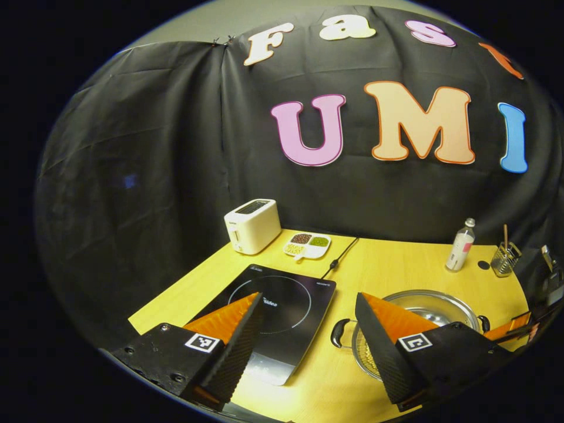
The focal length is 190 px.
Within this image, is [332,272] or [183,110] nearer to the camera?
[332,272]

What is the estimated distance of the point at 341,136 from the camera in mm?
533

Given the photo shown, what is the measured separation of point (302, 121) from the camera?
584mm

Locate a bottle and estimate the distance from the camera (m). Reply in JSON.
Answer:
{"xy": [460, 245], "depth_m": 0.326}

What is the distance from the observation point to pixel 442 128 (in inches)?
13.43

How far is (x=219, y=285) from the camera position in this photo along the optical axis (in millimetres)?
504

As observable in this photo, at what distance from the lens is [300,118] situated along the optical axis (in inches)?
22.99

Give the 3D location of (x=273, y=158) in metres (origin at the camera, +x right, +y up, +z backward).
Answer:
(-0.038, 0.234, -0.712)

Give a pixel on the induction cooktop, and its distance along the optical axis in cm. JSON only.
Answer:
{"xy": [277, 308], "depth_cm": 35.8}

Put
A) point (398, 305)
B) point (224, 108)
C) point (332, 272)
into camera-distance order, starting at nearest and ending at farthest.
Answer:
point (398, 305), point (332, 272), point (224, 108)

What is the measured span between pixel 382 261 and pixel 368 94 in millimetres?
602

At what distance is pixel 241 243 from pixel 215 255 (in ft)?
0.46

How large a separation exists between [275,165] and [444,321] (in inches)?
30.27

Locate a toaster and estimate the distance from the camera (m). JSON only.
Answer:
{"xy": [251, 225], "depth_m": 0.602}

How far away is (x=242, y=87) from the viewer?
65.3 centimetres

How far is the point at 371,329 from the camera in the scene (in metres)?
0.09

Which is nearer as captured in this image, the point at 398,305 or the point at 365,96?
the point at 398,305

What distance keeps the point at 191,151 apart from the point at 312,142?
507 millimetres

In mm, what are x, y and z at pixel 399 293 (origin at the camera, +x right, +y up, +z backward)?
(229, -189, -288)

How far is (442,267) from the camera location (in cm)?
39.5
